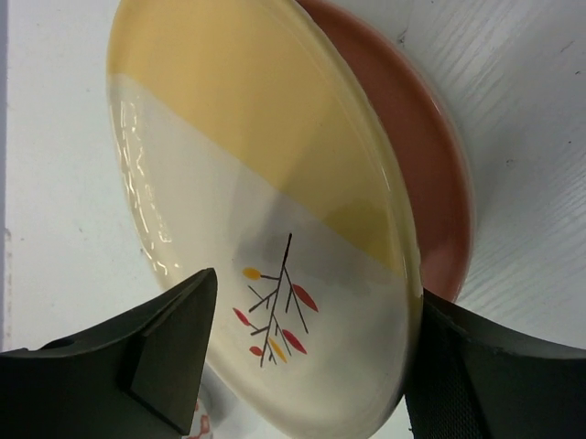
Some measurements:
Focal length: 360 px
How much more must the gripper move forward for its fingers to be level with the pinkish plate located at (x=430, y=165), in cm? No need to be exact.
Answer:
3 centimeters
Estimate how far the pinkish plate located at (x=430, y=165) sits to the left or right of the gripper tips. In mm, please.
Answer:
right 56 millimeters
